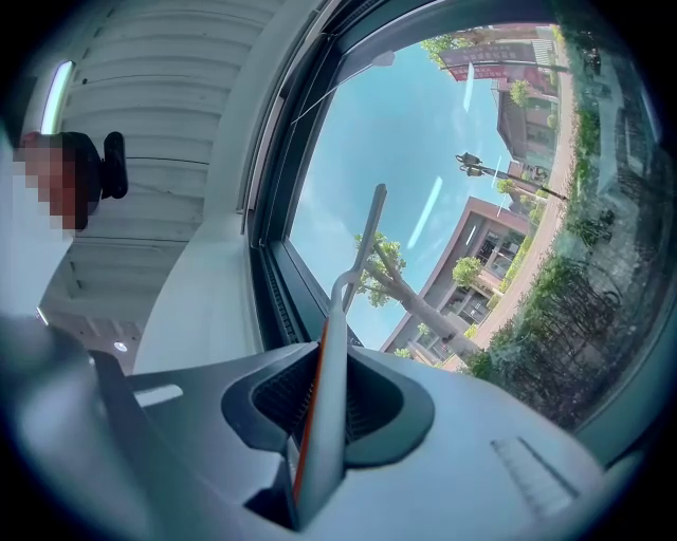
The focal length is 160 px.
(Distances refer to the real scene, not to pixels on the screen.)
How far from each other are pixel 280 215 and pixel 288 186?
0.104m

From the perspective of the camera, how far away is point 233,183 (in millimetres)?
958

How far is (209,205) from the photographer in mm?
1037

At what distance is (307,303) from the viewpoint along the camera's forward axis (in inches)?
12.97

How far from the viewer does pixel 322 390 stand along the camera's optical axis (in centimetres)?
7.3

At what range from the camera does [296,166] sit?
1.566ft

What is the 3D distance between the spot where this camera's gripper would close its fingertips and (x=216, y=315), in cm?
32.0

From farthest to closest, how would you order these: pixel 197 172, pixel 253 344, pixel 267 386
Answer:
pixel 197 172 → pixel 253 344 → pixel 267 386

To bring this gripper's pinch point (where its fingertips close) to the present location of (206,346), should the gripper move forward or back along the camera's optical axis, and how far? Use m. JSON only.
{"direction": "forward", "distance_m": 0.123}

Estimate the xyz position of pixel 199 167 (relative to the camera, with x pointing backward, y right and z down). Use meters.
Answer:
(-0.925, -1.092, -0.811)

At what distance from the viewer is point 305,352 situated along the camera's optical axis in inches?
3.49

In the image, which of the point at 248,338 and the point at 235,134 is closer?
the point at 248,338

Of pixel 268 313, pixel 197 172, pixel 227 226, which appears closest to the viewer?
pixel 268 313

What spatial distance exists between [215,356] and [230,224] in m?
0.775

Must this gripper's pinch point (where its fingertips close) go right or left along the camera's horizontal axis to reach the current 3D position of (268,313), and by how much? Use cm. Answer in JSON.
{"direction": "left", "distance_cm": 14.0}

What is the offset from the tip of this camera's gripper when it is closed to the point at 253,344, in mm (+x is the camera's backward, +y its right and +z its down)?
(-167, -152, 97)

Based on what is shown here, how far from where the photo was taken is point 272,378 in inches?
2.38

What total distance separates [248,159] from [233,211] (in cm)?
38.7

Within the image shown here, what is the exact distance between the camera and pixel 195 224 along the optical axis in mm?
1129

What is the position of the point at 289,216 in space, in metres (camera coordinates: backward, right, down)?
(-0.583, -0.175, -0.199)

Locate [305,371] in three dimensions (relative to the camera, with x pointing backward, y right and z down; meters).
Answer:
(-0.085, -0.018, 0.062)

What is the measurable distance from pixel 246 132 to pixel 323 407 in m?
1.379

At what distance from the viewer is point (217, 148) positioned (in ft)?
2.822

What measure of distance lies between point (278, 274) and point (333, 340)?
1.102 ft

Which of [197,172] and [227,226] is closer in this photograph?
[227,226]

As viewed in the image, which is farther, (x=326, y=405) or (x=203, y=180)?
(x=203, y=180)

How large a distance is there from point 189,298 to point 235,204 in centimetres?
97.9
